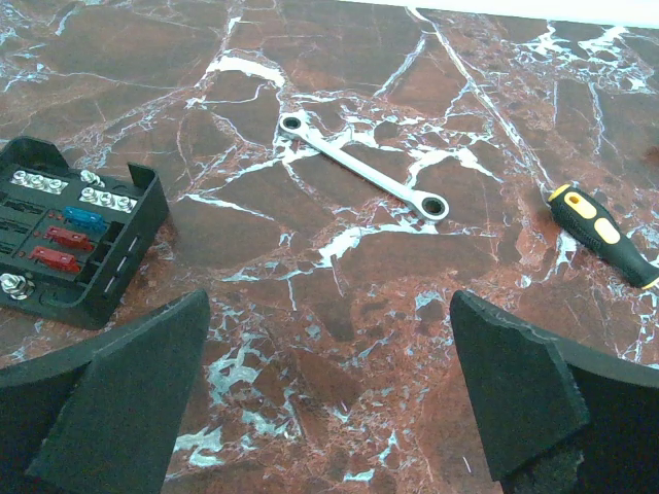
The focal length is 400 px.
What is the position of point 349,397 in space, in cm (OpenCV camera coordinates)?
(1.0, 7.7, 20.8)

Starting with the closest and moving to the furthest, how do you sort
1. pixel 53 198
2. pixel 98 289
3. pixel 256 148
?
pixel 98 289
pixel 53 198
pixel 256 148

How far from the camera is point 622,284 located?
26.8cm

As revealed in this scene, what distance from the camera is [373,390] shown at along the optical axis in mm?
211

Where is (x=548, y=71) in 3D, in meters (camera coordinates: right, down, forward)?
(0.214, -0.174, 0.393)

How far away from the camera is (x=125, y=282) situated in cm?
21.8

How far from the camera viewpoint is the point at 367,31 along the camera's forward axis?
0.386m

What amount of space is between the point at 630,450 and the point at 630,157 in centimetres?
36.3

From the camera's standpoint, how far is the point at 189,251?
241 millimetres

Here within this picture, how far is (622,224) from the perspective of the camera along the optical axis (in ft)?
0.976

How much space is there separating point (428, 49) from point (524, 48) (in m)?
0.108

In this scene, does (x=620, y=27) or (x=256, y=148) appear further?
(x=620, y=27)

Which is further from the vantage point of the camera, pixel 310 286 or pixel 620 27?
pixel 620 27

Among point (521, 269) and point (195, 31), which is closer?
point (521, 269)

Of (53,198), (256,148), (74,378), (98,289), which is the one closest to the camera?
(74,378)

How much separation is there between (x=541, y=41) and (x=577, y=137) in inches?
5.63

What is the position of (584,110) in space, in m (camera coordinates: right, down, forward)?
(0.233, -0.127, 0.367)

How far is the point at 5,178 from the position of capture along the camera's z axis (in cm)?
21.7

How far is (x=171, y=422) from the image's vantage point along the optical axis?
0.119 meters

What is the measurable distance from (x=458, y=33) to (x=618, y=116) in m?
0.171

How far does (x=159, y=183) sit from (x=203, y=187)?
0.136 feet

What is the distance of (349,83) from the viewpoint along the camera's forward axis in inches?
13.46

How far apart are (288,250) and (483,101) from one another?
232mm
